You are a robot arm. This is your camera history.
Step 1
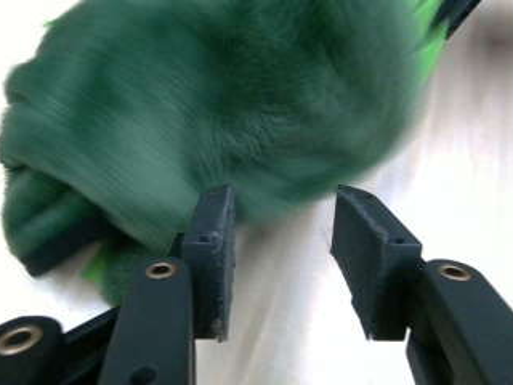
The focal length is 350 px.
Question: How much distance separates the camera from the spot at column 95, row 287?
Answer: The depth at the spot at column 95, row 287 is 14.1 centimetres.

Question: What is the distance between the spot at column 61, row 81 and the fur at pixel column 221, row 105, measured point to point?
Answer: Straight-line distance, the spot at column 61, row 81 to the fur at pixel column 221, row 105: 5.4 centimetres.

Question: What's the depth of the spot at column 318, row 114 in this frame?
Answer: The z-distance from the camera to the spot at column 318, row 114 is 11.9 centimetres.

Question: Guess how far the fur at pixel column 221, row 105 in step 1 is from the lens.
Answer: The fur at pixel column 221, row 105 in step 1 has a depth from the camera of 12.6 centimetres.

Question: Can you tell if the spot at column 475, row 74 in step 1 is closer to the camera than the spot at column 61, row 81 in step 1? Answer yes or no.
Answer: No.

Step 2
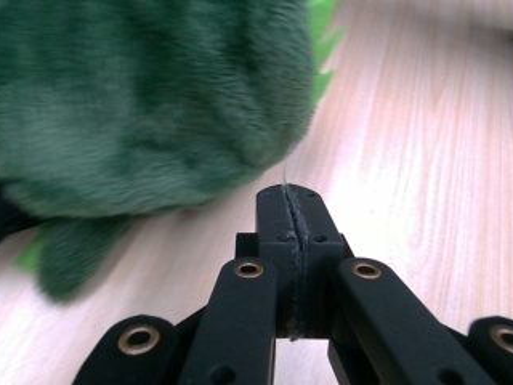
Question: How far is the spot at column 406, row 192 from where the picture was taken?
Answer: The spot at column 406, row 192 appears at a camera distance of 18.5 centimetres.

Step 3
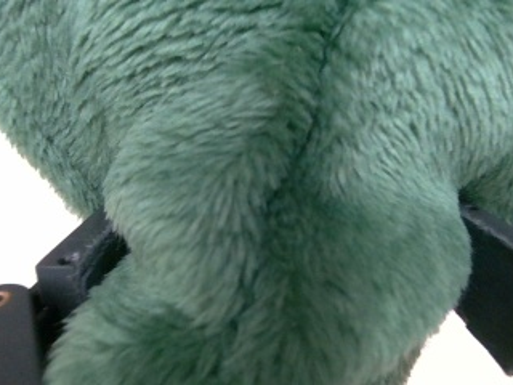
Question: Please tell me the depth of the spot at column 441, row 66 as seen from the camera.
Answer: The camera is separated from the spot at column 441, row 66 by 7.0 centimetres.

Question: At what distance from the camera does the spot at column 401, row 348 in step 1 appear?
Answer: The camera sees the spot at column 401, row 348 in step 1 at a depth of 14.1 centimetres.

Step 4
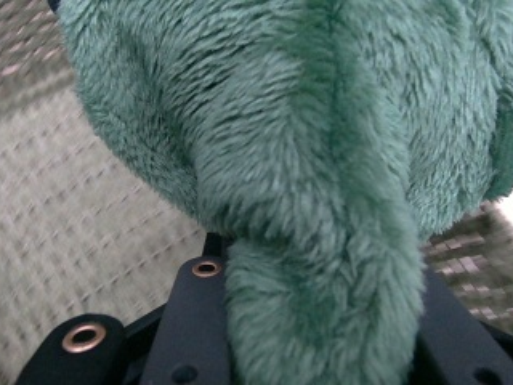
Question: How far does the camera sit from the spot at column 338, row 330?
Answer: The estimated depth of the spot at column 338, row 330 from the camera is 5.8 centimetres.

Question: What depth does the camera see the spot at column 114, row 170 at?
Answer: Relative to the camera, the spot at column 114, row 170 sits at a depth of 26.1 centimetres.

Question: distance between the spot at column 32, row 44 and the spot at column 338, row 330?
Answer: Taking depth into account, the spot at column 32, row 44 and the spot at column 338, row 330 are 31.5 centimetres apart.

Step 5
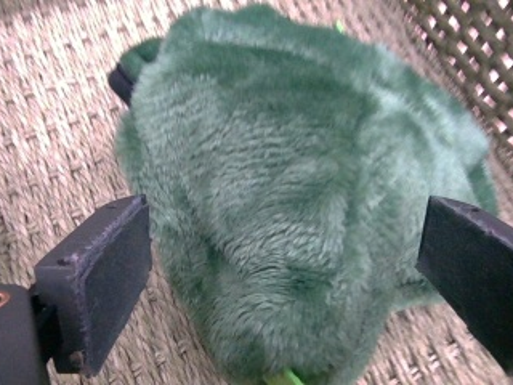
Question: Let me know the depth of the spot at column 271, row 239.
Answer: The depth at the spot at column 271, row 239 is 10.1 centimetres.

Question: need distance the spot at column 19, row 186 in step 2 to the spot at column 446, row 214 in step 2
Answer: The direct distance between the spot at column 19, row 186 in step 2 and the spot at column 446, row 214 in step 2 works out to 19.0 centimetres.

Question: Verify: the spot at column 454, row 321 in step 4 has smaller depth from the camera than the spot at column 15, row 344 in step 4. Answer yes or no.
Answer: Yes.

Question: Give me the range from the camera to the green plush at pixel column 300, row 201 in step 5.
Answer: The photo places the green plush at pixel column 300, row 201 in step 5 at a depth of 10.1 centimetres.

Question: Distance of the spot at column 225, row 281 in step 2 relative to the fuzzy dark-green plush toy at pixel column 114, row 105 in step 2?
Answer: As the crow flies, the fuzzy dark-green plush toy at pixel column 114, row 105 in step 2 to the spot at column 225, row 281 in step 2 is 6.8 centimetres.

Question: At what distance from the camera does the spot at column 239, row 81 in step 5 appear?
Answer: The photo places the spot at column 239, row 81 in step 5 at a depth of 11.3 centimetres.

